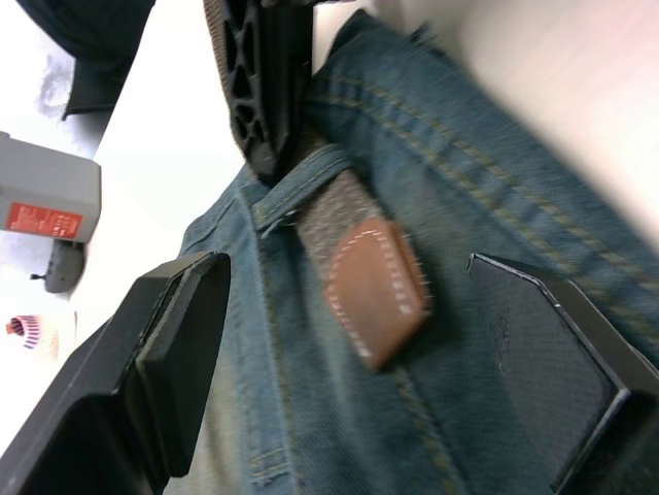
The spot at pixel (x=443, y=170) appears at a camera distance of 11.6 cm.
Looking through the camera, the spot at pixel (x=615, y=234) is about 8.3 cm away.
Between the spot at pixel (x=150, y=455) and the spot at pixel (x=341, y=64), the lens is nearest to the spot at pixel (x=150, y=455).
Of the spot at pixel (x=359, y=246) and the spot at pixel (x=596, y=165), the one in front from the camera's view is the spot at pixel (x=596, y=165).
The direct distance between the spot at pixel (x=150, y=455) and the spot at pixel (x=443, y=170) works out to 9.7 cm.
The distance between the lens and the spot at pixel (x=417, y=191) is 12.3 cm.
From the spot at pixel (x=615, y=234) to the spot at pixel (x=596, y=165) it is 1.6 cm.
